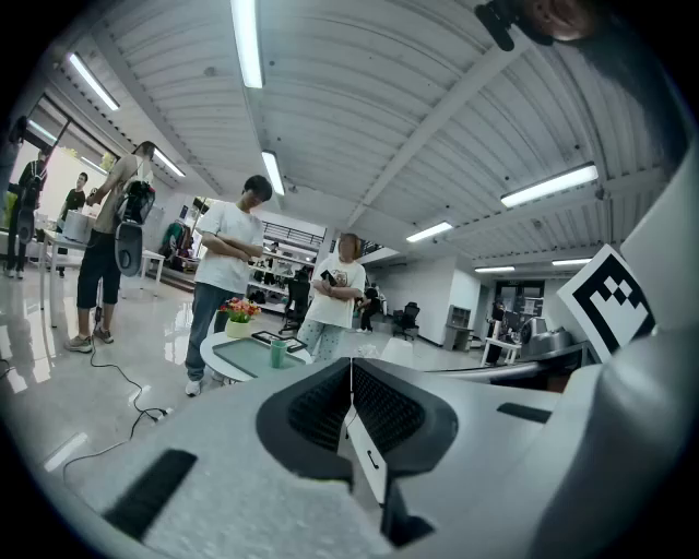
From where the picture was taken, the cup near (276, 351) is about 0.5 m away.
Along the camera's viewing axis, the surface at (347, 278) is 1.4 m out.
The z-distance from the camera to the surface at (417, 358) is 3.0 m.
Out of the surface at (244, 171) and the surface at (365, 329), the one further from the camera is the surface at (365, 329).
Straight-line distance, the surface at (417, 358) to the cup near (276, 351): 3.3 m.
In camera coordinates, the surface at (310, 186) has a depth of 2.9 m.
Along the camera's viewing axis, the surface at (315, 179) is 2.7 m out.
